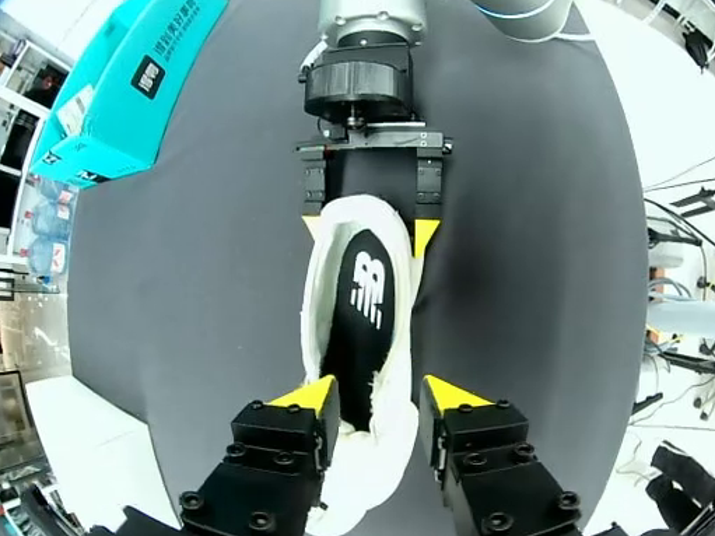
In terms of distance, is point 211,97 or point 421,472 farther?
point 211,97

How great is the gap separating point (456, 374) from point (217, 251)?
0.962 feet

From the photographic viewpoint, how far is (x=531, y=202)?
263 mm

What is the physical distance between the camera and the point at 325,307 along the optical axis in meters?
0.24

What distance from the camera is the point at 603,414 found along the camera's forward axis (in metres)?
0.23

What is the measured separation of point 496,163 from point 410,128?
0.12m

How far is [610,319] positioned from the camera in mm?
236

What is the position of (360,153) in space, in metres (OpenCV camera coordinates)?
(0.002, -0.121, 0.297)

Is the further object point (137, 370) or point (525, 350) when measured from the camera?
point (137, 370)

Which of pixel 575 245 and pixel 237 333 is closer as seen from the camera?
pixel 575 245

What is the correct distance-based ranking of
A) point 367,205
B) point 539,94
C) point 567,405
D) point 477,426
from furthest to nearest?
point 539,94
point 567,405
point 367,205
point 477,426

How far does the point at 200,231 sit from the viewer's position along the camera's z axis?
32.6 centimetres

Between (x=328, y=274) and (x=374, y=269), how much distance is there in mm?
38

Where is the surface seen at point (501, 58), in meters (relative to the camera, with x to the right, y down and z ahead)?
(0.180, -0.274, 0.277)

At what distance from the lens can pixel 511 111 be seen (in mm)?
272

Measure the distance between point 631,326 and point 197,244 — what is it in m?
0.53

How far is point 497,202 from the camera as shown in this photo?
26.9cm

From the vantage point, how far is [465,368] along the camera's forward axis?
263 millimetres

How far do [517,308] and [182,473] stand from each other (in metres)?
0.52

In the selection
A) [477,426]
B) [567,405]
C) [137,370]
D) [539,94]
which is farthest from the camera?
[137,370]

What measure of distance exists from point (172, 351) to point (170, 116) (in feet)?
1.17

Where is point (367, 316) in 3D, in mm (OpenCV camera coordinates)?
(8, 41, 247)

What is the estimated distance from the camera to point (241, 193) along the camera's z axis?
319 mm
